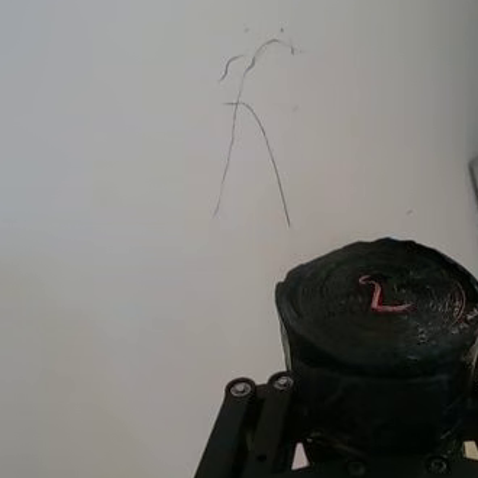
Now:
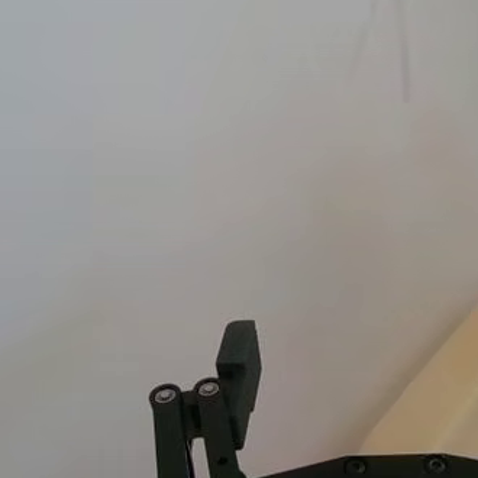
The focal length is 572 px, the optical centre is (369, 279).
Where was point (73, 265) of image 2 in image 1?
out of view
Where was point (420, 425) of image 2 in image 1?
out of view
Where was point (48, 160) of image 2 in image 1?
out of view
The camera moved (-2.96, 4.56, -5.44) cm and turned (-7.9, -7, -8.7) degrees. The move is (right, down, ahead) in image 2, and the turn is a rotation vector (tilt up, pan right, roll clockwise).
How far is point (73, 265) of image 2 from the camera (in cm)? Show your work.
Match in image 1: out of view, so can't triangulate
Depth ≈ 31.1 cm
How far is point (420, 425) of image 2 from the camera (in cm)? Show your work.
Match in image 1: out of view, so can't triangulate
Depth ≈ 55.2 cm
